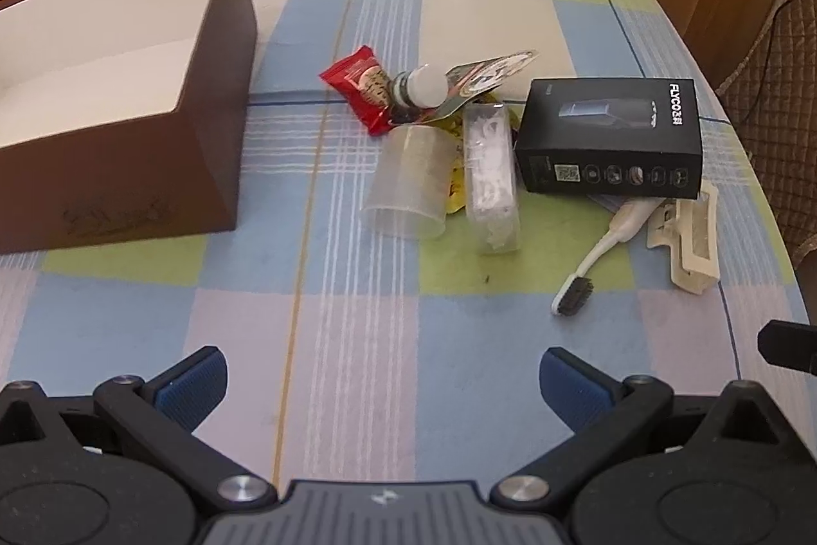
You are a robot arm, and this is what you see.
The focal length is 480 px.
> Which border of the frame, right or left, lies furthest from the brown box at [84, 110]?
right
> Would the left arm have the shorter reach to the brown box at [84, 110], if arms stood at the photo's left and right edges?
yes
